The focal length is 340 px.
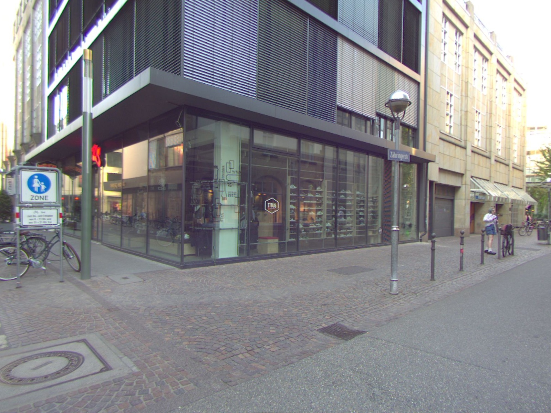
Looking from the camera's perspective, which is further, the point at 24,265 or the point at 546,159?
the point at 546,159

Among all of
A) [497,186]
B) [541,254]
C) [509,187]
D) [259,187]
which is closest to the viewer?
[541,254]

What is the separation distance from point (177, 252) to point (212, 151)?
115 inches

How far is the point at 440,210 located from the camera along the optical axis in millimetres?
21368

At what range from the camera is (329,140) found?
1220cm

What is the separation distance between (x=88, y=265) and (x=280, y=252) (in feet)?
17.0

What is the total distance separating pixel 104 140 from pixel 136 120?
159 inches

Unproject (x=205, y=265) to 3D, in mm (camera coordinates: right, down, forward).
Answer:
(-1758, 1410, 8401)

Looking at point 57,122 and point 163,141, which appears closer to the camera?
point 163,141

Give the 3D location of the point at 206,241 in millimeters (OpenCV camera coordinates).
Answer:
(-1852, 885, 9022)

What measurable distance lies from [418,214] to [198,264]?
41.5ft

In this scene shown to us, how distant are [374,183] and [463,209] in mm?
10677

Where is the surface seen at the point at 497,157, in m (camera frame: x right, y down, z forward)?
(17.97, -3.77, 27.80)

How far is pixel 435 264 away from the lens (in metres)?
9.54

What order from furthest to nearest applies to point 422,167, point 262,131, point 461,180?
point 461,180, point 422,167, point 262,131

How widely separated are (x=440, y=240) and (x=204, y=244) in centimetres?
1343

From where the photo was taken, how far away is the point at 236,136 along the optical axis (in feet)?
32.0

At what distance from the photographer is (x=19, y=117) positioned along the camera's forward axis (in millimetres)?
29060

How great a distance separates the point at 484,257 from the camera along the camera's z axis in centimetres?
1126

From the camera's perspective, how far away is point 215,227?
9.39 metres

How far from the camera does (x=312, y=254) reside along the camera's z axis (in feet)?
35.2

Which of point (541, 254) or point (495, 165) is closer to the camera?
point (541, 254)

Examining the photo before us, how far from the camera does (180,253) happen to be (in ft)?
31.7
